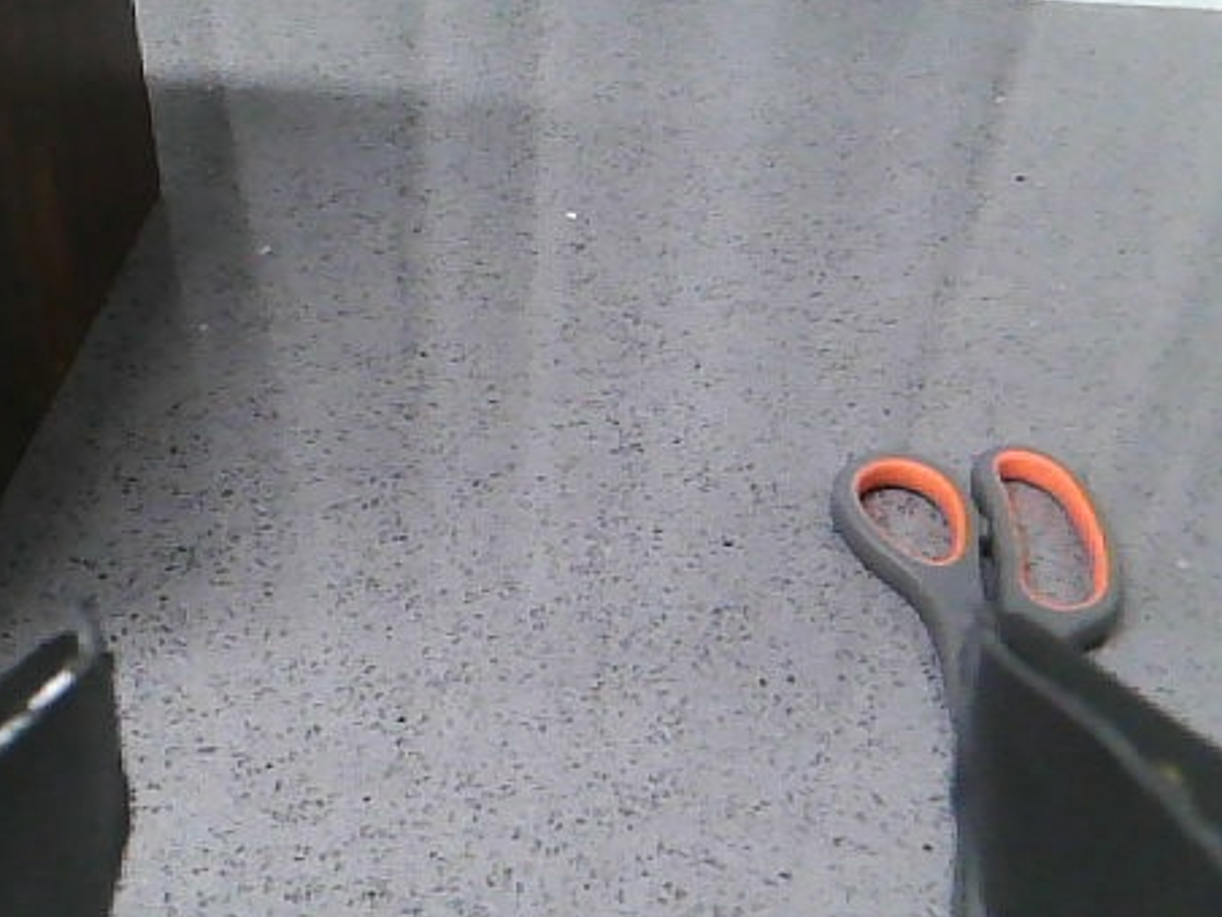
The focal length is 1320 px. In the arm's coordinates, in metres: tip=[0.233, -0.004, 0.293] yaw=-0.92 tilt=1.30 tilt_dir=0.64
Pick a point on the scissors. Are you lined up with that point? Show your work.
Scissors: pixel (971, 563)
Spot straight below the gripper: below the picture
Offset right in the picture ≈ 0.122 m
Offset up in the picture ≈ 0.183 m
Picture right, in the arm's axes = (cos(yaw), sin(yaw)) = (cos(-0.92), sin(-0.92)) = (0.606, -0.796)
Picture up, in the arm's axes = (-sin(yaw), cos(yaw)) = (0.796, 0.606)
Move = offset right × picture right + offset up × picture up = 0.122 × (0.606, -0.796) + 0.183 × (0.796, 0.606) = (0.220, 0.014) m
Target = tip + move = (0.233, -0.004) + (0.220, 0.014) = (0.453, 0.010) m
Length of the move = √(0.220² + 0.014²) = 0.220 m
Lined up (within 0.02 m)? 0.220 ≥ 0.02, so no
